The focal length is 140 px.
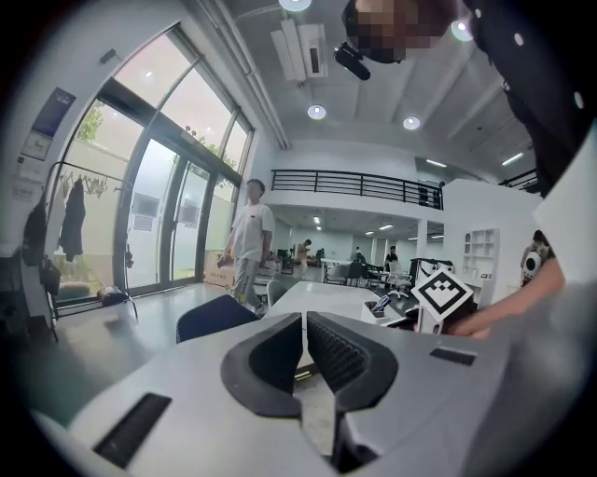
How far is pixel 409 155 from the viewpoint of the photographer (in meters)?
3.851

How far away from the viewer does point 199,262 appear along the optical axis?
2.474m

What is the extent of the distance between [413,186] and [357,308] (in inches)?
203.44

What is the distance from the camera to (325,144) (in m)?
4.425

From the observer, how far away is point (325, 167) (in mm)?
4349

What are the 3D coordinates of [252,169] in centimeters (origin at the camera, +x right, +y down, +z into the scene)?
(-129.5, -196.8, 354.3)

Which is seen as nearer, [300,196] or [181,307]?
[181,307]

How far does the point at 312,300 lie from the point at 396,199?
4534 millimetres

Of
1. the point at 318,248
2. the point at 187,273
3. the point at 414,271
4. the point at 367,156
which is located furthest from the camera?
the point at 318,248

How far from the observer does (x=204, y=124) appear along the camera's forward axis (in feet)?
6.642

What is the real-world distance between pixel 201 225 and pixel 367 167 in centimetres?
503.8

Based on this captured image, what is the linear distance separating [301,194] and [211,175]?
2644mm

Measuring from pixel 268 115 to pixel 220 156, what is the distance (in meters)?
2.050

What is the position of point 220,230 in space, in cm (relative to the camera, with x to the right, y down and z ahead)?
(-188.8, -22.1, 311.7)

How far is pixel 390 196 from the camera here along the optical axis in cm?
392.3

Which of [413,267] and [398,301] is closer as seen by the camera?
[398,301]

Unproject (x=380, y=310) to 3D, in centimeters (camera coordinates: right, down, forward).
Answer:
(38.0, 33.4, 56.3)

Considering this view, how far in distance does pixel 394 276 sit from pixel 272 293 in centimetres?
337.2

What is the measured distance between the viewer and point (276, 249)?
610.7 centimetres

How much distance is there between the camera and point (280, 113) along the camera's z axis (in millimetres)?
3920

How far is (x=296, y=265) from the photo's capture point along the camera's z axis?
19.754ft

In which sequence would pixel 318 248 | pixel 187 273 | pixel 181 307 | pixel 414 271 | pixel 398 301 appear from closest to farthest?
pixel 181 307, pixel 187 273, pixel 398 301, pixel 414 271, pixel 318 248

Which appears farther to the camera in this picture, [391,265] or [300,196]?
[300,196]
